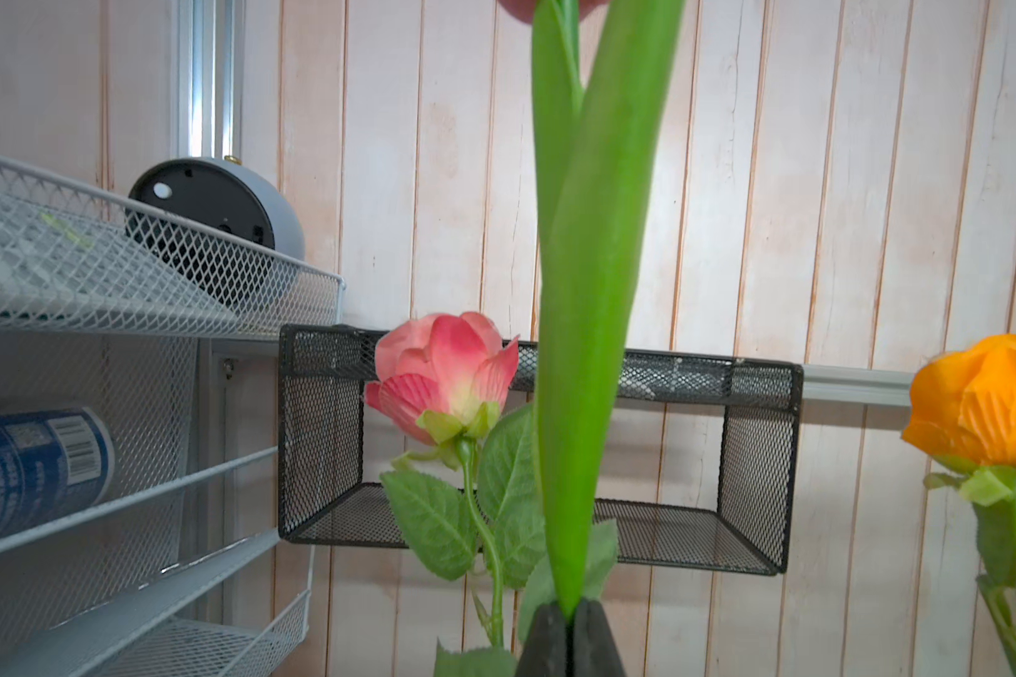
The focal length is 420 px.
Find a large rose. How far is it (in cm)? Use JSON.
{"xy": [443, 360], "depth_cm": 18.7}
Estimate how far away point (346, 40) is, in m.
0.383
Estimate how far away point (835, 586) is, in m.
0.438
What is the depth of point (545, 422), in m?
0.081
